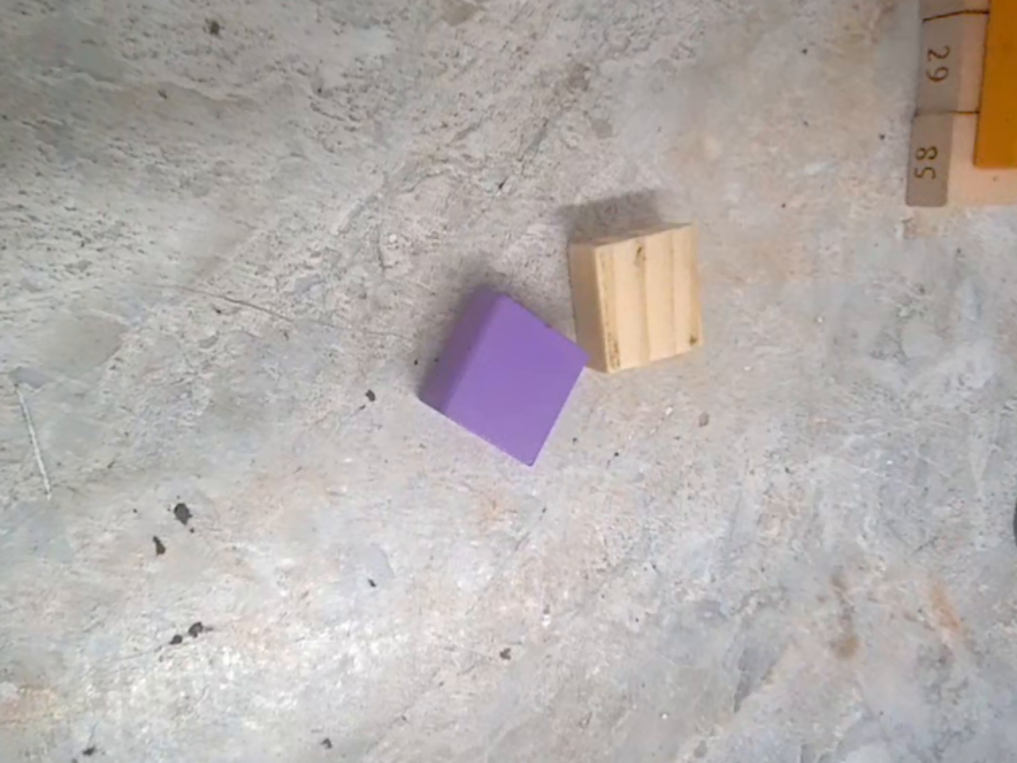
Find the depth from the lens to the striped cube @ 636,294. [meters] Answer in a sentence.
The striped cube @ 636,294 has a depth from the camera of 0.223 m.
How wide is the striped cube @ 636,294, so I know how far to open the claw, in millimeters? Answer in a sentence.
For the striped cube @ 636,294, the width is 33 mm.
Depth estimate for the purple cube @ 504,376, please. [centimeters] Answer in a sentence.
The purple cube @ 504,376 has a depth from the camera of 21.2 cm.
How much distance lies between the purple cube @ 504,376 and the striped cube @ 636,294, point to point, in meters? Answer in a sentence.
The purple cube @ 504,376 and the striped cube @ 636,294 sit about 0.040 m from each other.
